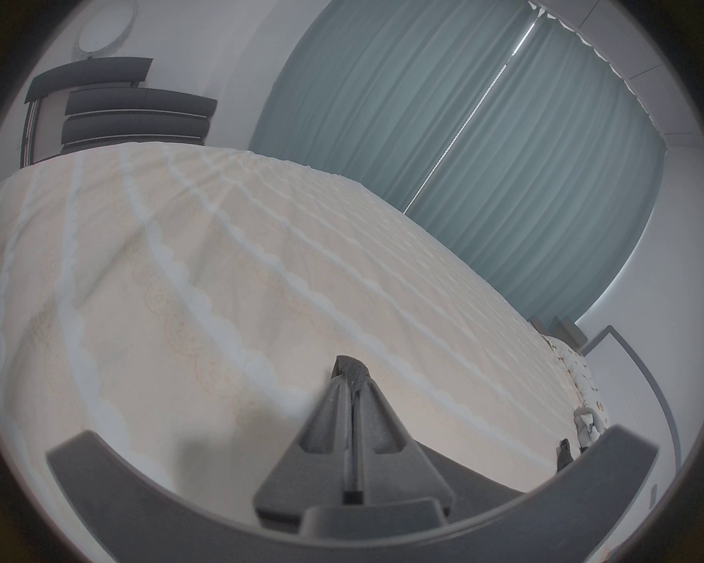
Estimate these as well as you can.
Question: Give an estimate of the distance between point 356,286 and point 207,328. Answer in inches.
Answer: 5.7 in or so.

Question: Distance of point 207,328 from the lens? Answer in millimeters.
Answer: Depth: 92 mm.

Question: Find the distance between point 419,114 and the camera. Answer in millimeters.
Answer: The depth is 1009 mm.

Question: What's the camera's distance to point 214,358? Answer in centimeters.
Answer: Close to 8.3 cm.

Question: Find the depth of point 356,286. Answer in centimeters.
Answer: Roughly 20.4 cm.

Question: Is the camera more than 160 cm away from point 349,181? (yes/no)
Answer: no

